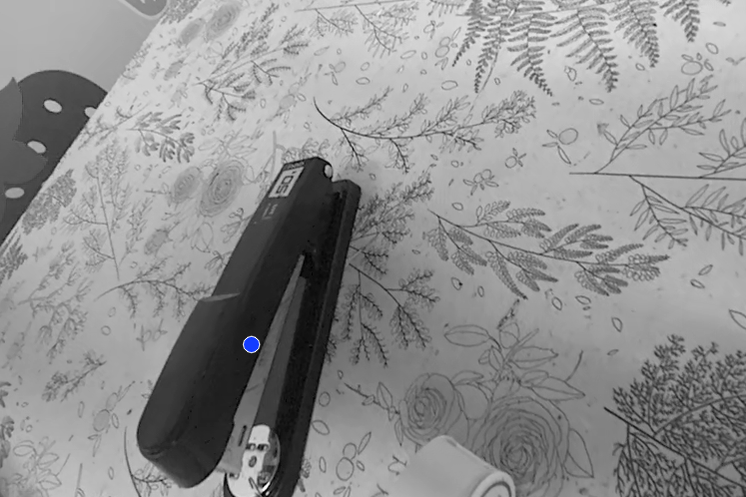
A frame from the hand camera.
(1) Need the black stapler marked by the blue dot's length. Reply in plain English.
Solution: I'd put the black stapler marked by the blue dot at 5.8 in.
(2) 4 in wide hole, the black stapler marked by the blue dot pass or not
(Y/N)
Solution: Y
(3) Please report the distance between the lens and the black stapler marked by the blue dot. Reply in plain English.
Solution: Maybe 10.9 in.
